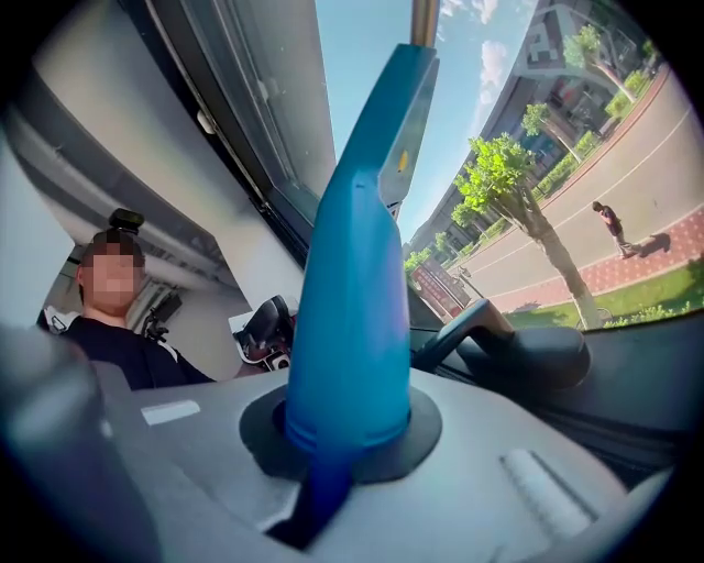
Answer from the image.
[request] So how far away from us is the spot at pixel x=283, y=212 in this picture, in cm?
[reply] 58.1 centimeters
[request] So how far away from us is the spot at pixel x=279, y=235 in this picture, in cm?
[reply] 61.2 centimeters
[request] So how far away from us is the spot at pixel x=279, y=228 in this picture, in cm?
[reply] 59.7 centimeters
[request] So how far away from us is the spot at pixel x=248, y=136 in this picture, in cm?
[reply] 40.5 centimeters
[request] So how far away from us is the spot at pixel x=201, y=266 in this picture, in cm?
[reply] 89.4 centimeters
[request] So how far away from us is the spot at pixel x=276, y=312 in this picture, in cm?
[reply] 19.6 centimeters
